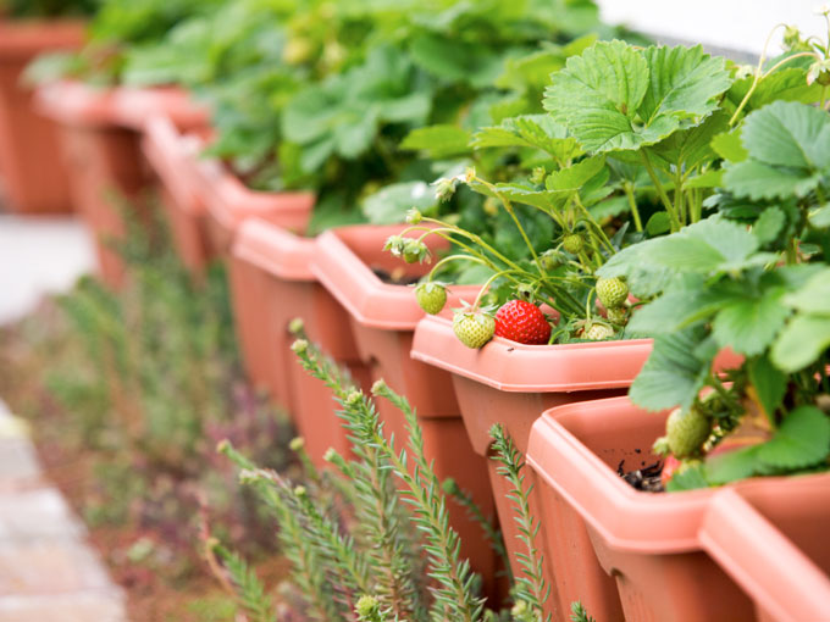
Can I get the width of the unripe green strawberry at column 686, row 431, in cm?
2.1 centimetres
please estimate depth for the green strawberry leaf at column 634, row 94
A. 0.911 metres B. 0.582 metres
A.
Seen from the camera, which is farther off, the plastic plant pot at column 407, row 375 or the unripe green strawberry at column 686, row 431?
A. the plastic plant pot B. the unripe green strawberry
A.
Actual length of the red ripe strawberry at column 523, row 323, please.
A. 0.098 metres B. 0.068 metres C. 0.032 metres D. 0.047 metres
C.
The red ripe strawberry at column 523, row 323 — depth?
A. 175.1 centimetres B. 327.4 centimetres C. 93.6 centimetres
C.
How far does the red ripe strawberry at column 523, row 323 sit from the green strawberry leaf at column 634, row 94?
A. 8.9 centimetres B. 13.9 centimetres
B.
